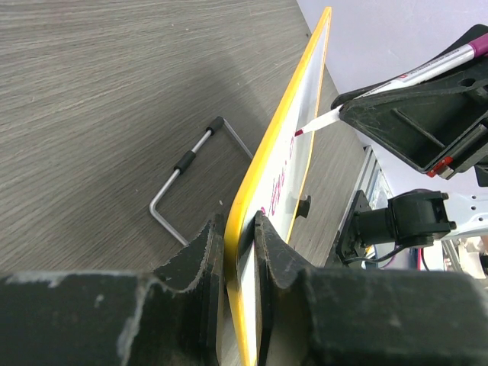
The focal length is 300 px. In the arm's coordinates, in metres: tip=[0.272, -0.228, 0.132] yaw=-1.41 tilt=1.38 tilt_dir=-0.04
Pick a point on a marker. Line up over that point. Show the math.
Marker: at (456, 55)
Spot straight below the gripper: (124, 253)
Offset right in the image ≈ 0.101 m
Offset up in the image ≈ 0.114 m
Image right, in the arm's axes = (cos(yaw), sin(yaw)) = (cos(-1.41), sin(-1.41)) = (0.160, -0.987)
Image up, in the arm's axes = (-sin(yaw), cos(yaw)) = (0.987, 0.160)
Move = offset right * image right + offset up * image up = 0.101 * (0.160, -0.987) + 0.114 * (0.987, 0.160) = (0.129, -0.081) m
Goal = tip + move = (0.272, -0.228) + (0.129, -0.081) = (0.401, -0.309) m
Distance to move = sqrt(0.129^2 + (-0.081)^2) = 0.152 m
Lined up before the move (within 0.02 m)? 0.152 >= 0.02, so no
